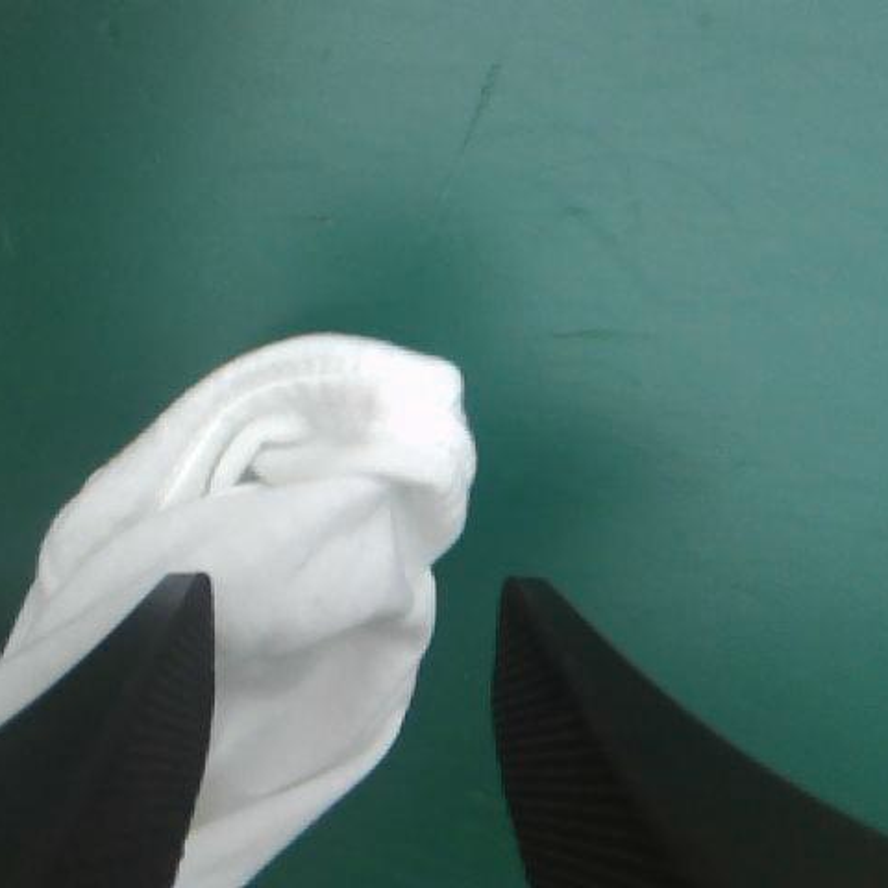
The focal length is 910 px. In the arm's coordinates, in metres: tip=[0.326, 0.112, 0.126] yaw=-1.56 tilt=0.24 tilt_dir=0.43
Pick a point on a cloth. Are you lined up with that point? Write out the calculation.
Cloth: at (306, 476)
Spot straight below the gripper: (360, 608)
Offset right in the image ≈ -0.009 m
Offset up in the image ≈ 0.018 m
Image right, in the arm's axes = (cos(yaw), sin(yaw)) = (cos(-1.56), sin(-1.56)) = (0.011, -1.000)
Image up, in the arm's axes = (-sin(yaw), cos(yaw)) = (1.000, 0.011)
Move = offset right × image right + offset up × image up = -0.009 × (0.011, -1.000) + 0.018 × (1.000, 0.011) = (0.018, 0.009) m
Goal = tip + move = (0.326, 0.112) + (0.018, 0.009) = (0.344, 0.121) m
Length of the move = √(0.018² + 0.009²) = 0.02012 m
Lined up (within 0.02 m)? 0.02012 ≥ 0.02, so no
